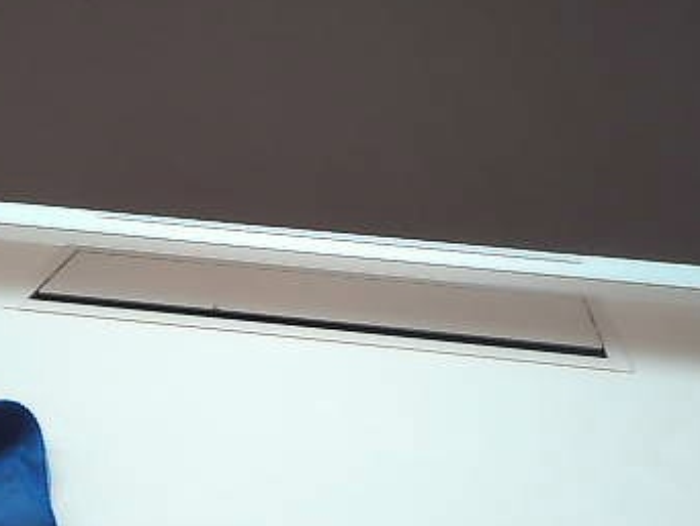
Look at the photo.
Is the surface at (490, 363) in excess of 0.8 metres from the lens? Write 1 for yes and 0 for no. 0
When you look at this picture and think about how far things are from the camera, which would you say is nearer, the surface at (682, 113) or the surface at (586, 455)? surface at (586, 455)
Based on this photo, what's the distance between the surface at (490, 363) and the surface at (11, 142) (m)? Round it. 0.39
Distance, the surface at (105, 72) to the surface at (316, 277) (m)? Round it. 0.21
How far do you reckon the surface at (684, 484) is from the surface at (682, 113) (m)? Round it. 0.29
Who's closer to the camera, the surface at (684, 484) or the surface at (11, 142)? surface at (684, 484)
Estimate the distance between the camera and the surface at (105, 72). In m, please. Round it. 0.67
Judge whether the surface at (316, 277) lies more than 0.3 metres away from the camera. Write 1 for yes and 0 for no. 1
